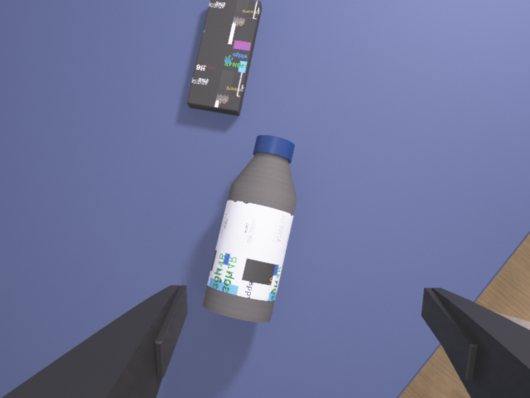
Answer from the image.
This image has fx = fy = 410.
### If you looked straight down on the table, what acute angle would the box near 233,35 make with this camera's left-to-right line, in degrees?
79

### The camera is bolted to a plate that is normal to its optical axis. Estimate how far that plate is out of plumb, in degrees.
81

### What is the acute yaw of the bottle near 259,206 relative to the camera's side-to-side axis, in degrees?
77

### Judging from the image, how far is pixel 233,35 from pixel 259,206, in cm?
15.5

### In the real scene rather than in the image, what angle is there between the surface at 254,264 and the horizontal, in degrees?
17

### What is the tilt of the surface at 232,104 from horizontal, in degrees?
0

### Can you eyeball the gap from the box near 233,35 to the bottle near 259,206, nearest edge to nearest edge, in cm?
3.3

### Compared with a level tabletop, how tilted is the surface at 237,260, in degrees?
11

